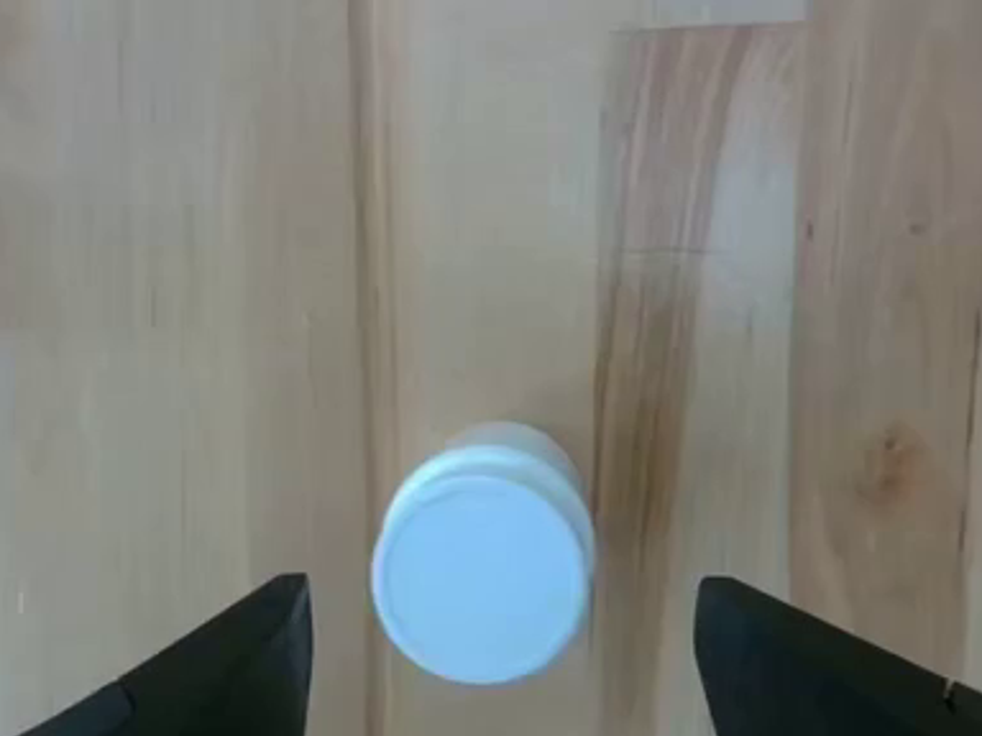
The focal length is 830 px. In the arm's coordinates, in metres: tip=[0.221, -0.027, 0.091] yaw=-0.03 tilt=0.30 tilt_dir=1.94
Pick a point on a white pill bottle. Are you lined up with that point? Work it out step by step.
White pill bottle: at (482, 568)
Going straight down, the gripper lands at: (513, 572)
Gap right in the image ≈ -0.005 m
Gap up in the image ≈ 0.001 m
Image right, in the arm's axes = (cos(yaw), sin(yaw)) = (cos(-0.03), sin(-0.03)) = (1.000, -0.030)
Image up, in the arm's axes = (-sin(yaw), cos(yaw)) = (0.030, 1.000)
Move = gap right · image right + gap up · image up = -0.005 · (1.000, -0.030) + 0.001 · (0.030, 1.000) = (-0.005, 0.001) m
New position = tip + move = (0.221, -0.027) + (-0.005, 0.001) = (0.216, -0.026) m
Distance to move = √((-0.005)² + 0.001²) = 0.005 m
Lined up (within 0.02 m)? 0.005 < 0.02, so yes
